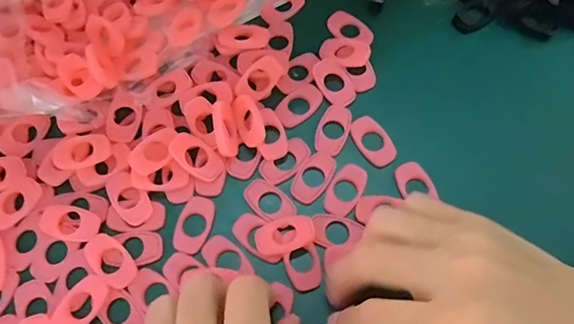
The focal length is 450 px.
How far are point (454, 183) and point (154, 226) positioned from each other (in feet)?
1.910

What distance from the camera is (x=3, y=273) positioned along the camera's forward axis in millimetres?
243

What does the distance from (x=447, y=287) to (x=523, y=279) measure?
0.101 feet

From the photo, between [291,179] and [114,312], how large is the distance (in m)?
0.120

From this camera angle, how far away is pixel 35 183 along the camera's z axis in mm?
259

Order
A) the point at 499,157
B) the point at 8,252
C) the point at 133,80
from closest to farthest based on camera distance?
the point at 8,252
the point at 133,80
the point at 499,157

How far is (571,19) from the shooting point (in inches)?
11.53

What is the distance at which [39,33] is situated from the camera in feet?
0.929

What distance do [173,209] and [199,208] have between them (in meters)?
0.016

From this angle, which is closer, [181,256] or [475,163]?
[181,256]

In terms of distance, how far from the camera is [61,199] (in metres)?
0.256

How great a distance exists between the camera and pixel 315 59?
0.288 meters

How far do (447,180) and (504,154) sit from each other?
9.7 cm

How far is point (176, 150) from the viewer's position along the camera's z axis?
0.255 meters

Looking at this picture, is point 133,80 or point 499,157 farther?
point 499,157

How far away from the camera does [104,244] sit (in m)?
0.245

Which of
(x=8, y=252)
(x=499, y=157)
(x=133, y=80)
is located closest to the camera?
(x=8, y=252)

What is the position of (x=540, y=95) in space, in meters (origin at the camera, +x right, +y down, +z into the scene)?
(0.329, -0.087, 0.579)

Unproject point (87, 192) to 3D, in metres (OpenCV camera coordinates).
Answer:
(-0.115, 0.018, 0.257)

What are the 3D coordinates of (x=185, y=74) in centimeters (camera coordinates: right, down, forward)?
(-6.3, -5.4, 27.8)

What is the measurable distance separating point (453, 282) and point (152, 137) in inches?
6.99

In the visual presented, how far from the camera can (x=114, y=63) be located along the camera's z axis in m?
0.283

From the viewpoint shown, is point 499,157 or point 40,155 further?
point 499,157
